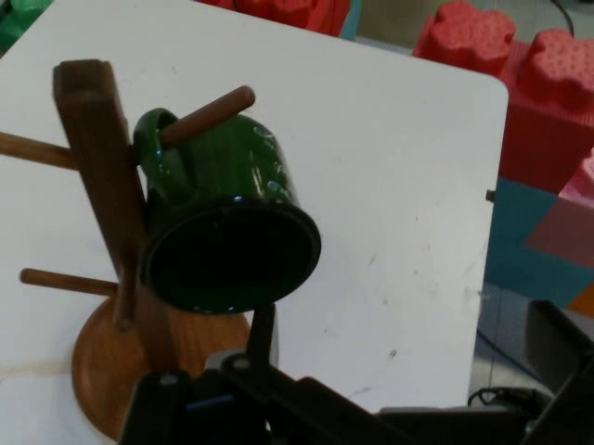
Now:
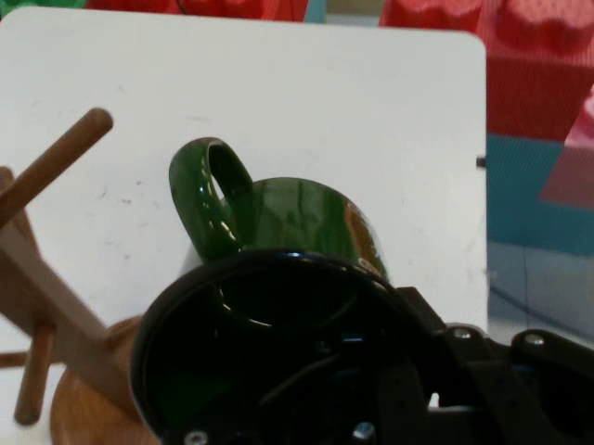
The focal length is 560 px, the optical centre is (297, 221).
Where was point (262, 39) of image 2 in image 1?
[307, 48]
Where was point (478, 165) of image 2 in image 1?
[487, 198]
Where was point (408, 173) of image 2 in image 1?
[424, 194]
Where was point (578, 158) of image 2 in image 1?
[569, 210]
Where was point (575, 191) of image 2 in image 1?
[560, 241]
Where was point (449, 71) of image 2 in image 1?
[473, 110]
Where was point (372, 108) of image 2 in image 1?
[400, 129]
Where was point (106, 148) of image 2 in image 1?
hidden
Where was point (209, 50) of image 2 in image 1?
[257, 49]
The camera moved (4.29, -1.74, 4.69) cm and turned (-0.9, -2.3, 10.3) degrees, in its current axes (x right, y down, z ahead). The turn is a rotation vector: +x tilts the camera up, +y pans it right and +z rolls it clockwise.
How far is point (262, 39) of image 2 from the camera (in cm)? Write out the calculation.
In image 1: (307, 48)
Lens distortion: small
Corrected for the turn = (307, 48) rotated by (0.9, 2.3, -10.3) degrees = (297, 37)
Disparity in x = 297 - 262 = 35 px
Pixels from centre = 297 - 297 = 0 px
Depth = (focal length × move right - pixels from centre × move ahead) / disparity = (560 × 4.29 - 0 × 4.69) / 35 = (2402.4 - 0) / 35 = 2402.4 / 35 = 68.6 cm
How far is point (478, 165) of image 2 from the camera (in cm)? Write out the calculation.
In image 1: (487, 198)
Lens distortion: small
Corrected for the turn = (487, 198) rotated by (0.9, 2.3, -10.3) degrees = (504, 153)
Disparity in x = 504 - 478 = 26 px
Pixels from centre = 504 - 297 = 207 px
Depth = (focal length × move right - pixels from centre × move ahead) / disparity = (560 × 4.29 - 207 × 4.69) / 26 = (2402.4 - 970.83) / 26 = 1431.57 / 26 = 55.1 cm
